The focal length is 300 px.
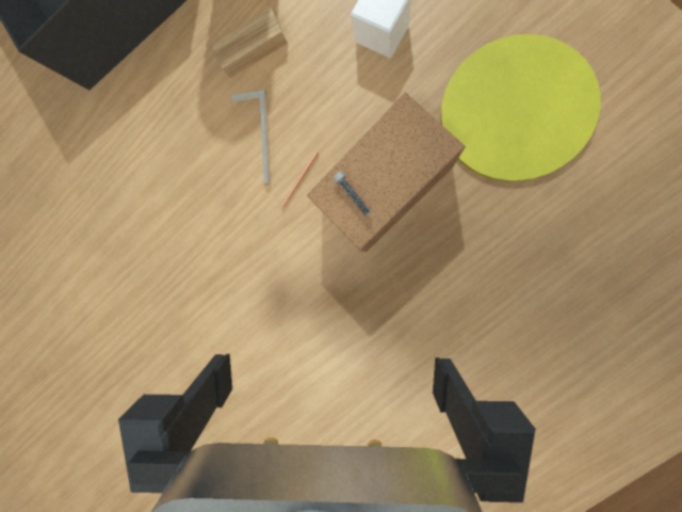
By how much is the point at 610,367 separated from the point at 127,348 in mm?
381

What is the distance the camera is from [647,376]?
201 mm

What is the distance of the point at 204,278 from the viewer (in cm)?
26.1

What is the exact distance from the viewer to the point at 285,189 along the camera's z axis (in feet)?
0.82

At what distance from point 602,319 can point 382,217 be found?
16.7cm

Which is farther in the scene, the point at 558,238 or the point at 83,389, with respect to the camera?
the point at 83,389

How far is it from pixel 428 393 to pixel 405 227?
0.12 meters

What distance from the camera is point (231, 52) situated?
0.24 metres

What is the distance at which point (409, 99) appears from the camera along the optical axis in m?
0.19

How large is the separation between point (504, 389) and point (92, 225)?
375 mm

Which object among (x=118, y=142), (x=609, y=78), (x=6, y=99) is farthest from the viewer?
(x=6, y=99)

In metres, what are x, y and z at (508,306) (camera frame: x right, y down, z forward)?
(0.120, 0.036, 0.217)

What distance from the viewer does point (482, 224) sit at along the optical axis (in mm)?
221

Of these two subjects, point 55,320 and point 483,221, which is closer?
point 483,221

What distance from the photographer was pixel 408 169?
0.19 metres

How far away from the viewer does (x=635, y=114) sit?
20.4 cm

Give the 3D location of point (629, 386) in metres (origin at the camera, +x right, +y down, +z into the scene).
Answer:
(0.192, 0.087, 0.203)
